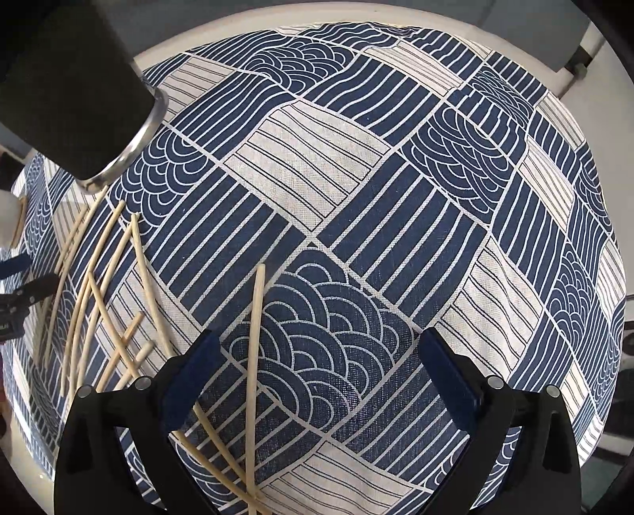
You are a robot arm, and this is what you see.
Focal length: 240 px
Taking depth into account, what's the distance between the surface at <382, 466> and the surface at <287, 359> (mm)? A rough figure will do. Digits only.
86
distance the surface at <352, 393> and the surface at <190, 111>
(in mm) A rough figure will do. Digits only.
217
Is the surface at <382, 466> more distant from the camera than 60 millimetres?
Yes.
What's the distance to the surface at <352, 393> from the camera position (mm)? A rough figure will do. Digits only.
108
Measure the straight-line distance from the surface at <264, 346> to the surface at <240, 205>. (in mm) A rough figure will do. Digits only.
75
So is the surface at <190, 111> further from the camera than 260 millimetres, would you say?
No.
Which one is more distant from the lens: the surface at <459, 365> or the surface at <240, 205>?
surface at <240, 205>
Does the surface at <287, 359> sit beyond the 300 millimetres mark from the camera?
No.
